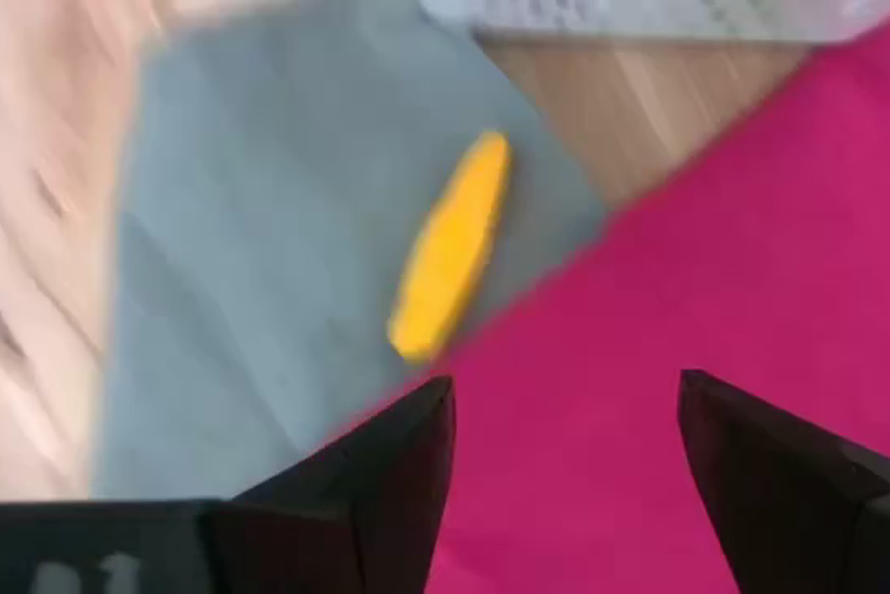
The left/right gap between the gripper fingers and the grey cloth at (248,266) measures 90mm to the left.
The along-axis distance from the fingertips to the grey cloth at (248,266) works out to 55mm.
